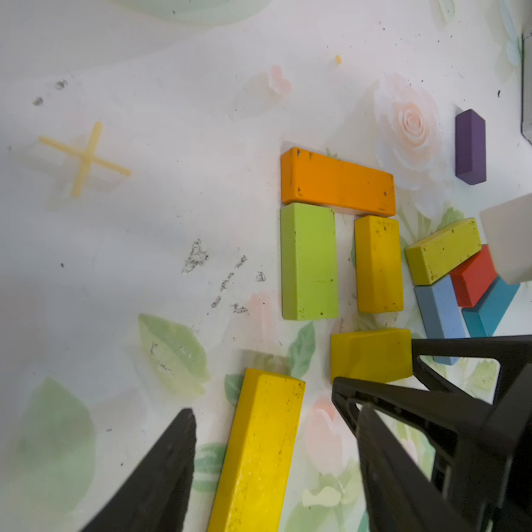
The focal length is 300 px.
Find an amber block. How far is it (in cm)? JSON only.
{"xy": [378, 265], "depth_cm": 19.3}
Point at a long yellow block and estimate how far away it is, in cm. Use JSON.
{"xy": [260, 461], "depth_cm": 13.9}
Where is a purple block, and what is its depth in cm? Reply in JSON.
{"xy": [471, 146], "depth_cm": 27.7}
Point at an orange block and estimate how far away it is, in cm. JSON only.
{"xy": [338, 181], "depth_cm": 18.1}
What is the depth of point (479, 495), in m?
0.107
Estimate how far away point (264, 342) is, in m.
0.160
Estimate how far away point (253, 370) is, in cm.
14.8
